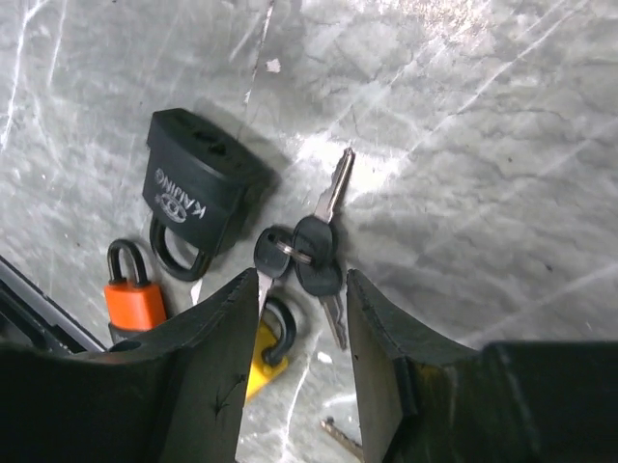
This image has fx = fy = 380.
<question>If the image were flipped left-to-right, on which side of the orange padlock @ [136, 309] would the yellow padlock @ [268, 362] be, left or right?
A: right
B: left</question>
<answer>B</answer>
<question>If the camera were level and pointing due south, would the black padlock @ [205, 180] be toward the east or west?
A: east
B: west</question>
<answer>A</answer>
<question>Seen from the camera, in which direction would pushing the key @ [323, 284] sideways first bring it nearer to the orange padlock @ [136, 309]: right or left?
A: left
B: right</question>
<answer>A</answer>
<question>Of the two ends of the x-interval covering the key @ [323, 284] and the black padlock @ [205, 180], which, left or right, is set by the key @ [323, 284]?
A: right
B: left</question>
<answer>A</answer>
